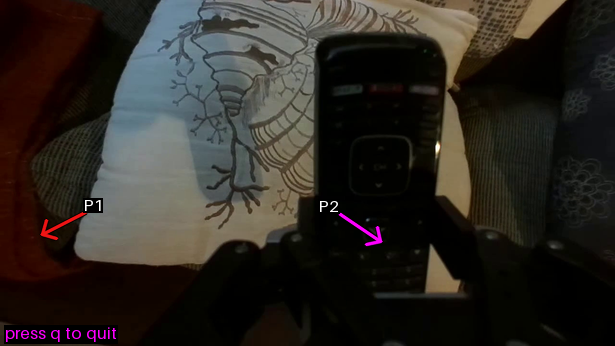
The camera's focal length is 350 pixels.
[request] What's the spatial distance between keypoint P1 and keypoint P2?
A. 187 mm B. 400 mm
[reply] B
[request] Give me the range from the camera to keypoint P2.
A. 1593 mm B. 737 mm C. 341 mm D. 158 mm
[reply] D
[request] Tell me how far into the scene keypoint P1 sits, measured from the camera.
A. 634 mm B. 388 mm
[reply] B
